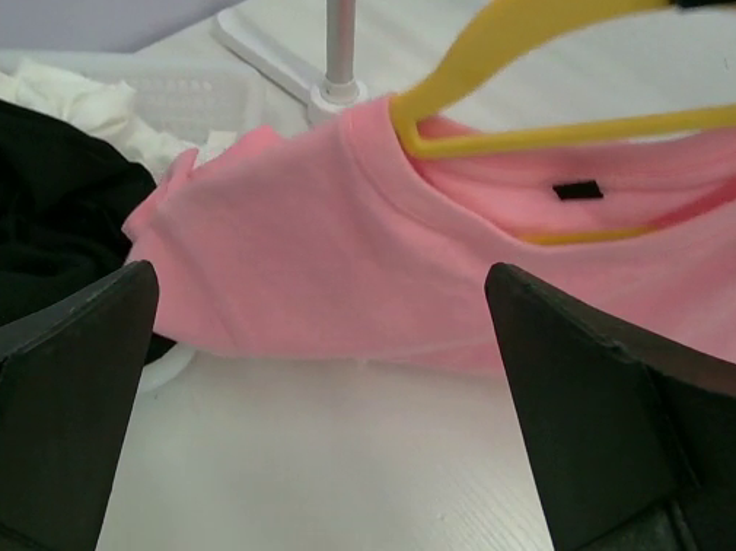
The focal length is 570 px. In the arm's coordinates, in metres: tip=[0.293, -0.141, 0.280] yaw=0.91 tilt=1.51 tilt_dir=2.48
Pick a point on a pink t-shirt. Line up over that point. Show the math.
Pink t-shirt: at (319, 244)
Going straight down, the gripper lands at: (356, 486)
Error right in the image: about -0.009 m
Error up in the image: about 0.062 m
Image right, in the arm's axes = (cos(yaw), sin(yaw)) = (cos(0.91), sin(0.91)) = (0.614, 0.790)
Image up, in the arm's axes = (-sin(yaw), cos(yaw)) = (-0.790, 0.614)
Move = error right * image right + error up * image up = -0.009 * (0.614, 0.790) + 0.062 * (-0.790, 0.614) = (-0.055, 0.031) m
New position = tip + move = (0.293, -0.141) + (-0.055, 0.031) = (0.238, -0.110) m
Length of the move = sqrt((-0.055)^2 + 0.031^2) = 0.063 m
Lined up already (within 0.02 m)? 0.063 >= 0.02, so no
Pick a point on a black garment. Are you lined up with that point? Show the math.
Black garment: at (8, 204)
Going straight down, the gripper lands at: (356, 486)
Error right in the image: about -0.202 m
Error up in the image: about 0.130 m
Image right, in the arm's axes = (cos(yaw), sin(yaw)) = (cos(0.91), sin(0.91)) = (0.614, 0.790)
Image up, in the arm's axes = (-sin(yaw), cos(yaw)) = (-0.790, 0.614)
Move = error right * image right + error up * image up = -0.202 * (0.614, 0.790) + 0.130 * (-0.790, 0.614) = (-0.227, -0.080) m
New position = tip + move = (0.293, -0.141) + (-0.227, -0.080) = (0.066, -0.221) m
Length of the move = sqrt((-0.227)^2 + (-0.080)^2) = 0.241 m
Lined up (within 0.02 m)? 0.241 >= 0.02, so no
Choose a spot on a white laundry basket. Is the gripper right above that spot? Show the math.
White laundry basket: at (190, 99)
Going straight down, the gripper lands at: (356, 486)
Error right in the image: about -0.128 m
Error up in the image: about 0.275 m
Image right, in the arm's axes = (cos(yaw), sin(yaw)) = (cos(0.91), sin(0.91)) = (0.614, 0.790)
Image up, in the arm's axes = (-sin(yaw), cos(yaw)) = (-0.790, 0.614)
Move = error right * image right + error up * image up = -0.128 * (0.614, 0.790) + 0.275 * (-0.790, 0.614) = (-0.296, 0.068) m
New position = tip + move = (0.293, -0.141) + (-0.296, 0.068) = (-0.003, -0.073) m
Length of the move = sqrt((-0.296)^2 + 0.068^2) = 0.304 m
Lined up (within 0.02 m)? 0.304 >= 0.02, so no
